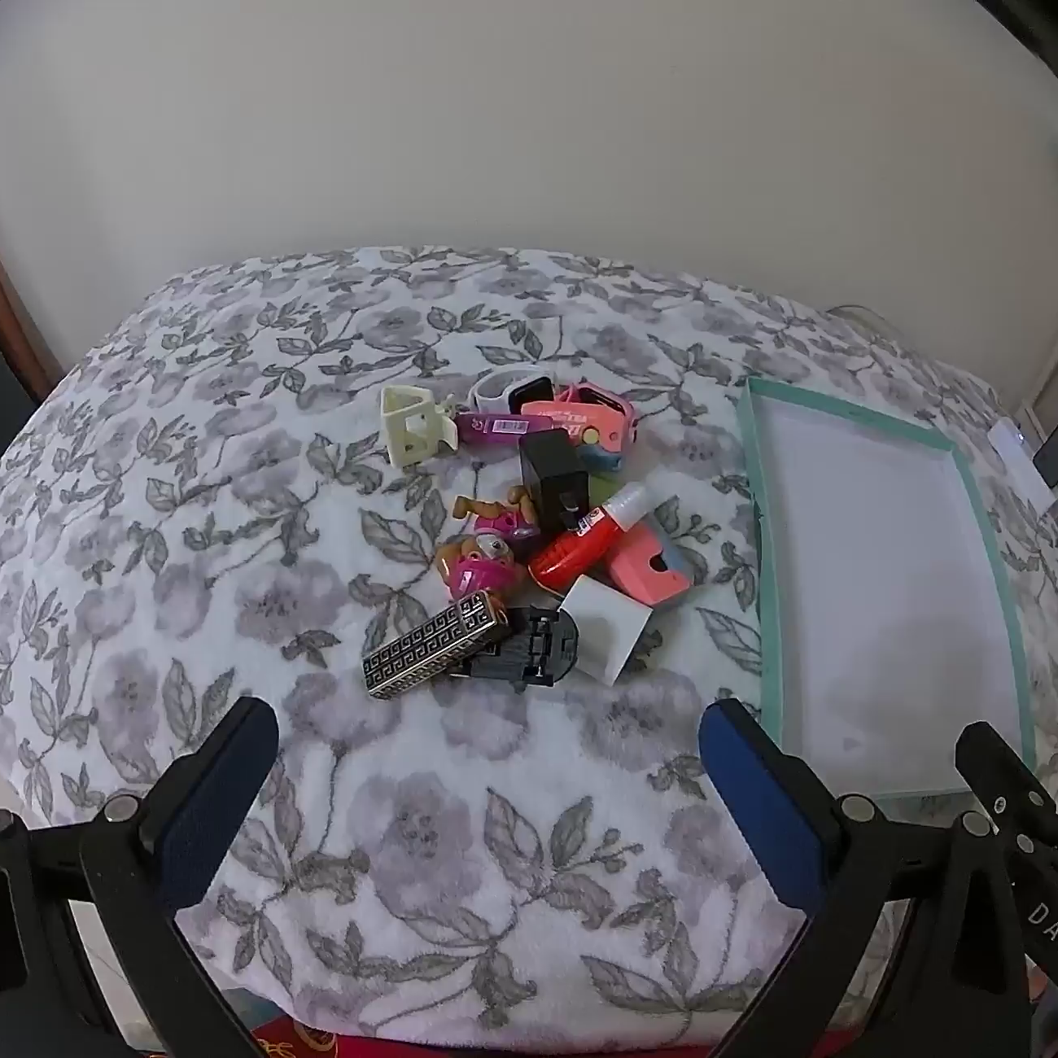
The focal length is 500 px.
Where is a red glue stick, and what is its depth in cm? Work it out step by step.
Location: (575, 548)
Opposite edges: (539, 585), (643, 484)
Size in pixels = √((643 - 539)² + (585 - 484)²) = 145 px
Physical size ≈ 7.7 cm
Depth = focal length · physical size / size in pixels = 500 · 7.7 / 145 = 26.6 cm
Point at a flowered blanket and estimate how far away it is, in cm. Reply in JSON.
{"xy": [467, 861], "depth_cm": 20.6}
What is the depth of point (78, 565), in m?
0.314
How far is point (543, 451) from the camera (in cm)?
27.7
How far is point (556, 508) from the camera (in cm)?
27.0
